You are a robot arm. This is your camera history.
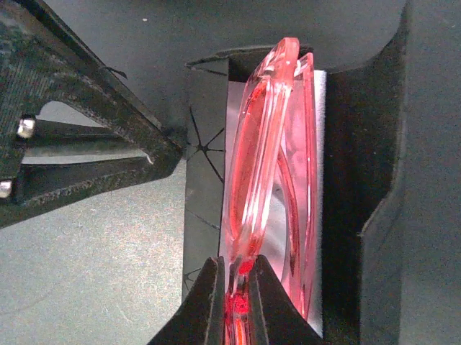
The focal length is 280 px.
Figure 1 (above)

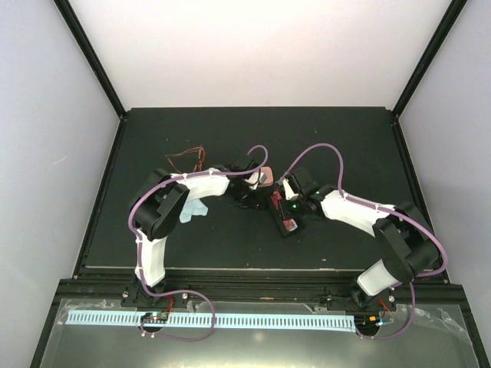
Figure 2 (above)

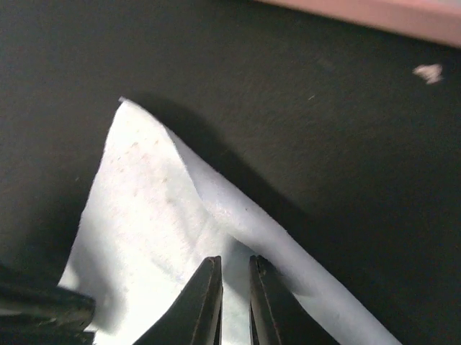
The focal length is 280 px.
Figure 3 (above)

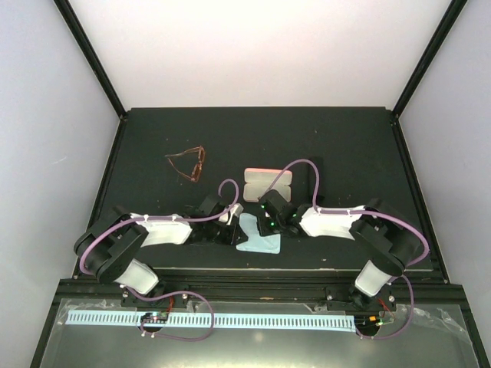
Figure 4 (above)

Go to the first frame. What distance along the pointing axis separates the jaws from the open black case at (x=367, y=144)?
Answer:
The open black case at (x=367, y=144): 1.6 in.
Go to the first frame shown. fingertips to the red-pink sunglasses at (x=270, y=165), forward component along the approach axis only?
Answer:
0.5 in ahead.
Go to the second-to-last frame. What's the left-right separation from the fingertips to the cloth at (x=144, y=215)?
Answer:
For the cloth at (x=144, y=215): 1.4 in to the left.
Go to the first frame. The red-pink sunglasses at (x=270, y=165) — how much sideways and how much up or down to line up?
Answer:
Go 0.4 in to the right and 1.3 in up.
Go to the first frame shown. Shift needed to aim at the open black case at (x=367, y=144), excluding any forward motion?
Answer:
Correction is 2.2 in to the right and 1.2 in up.
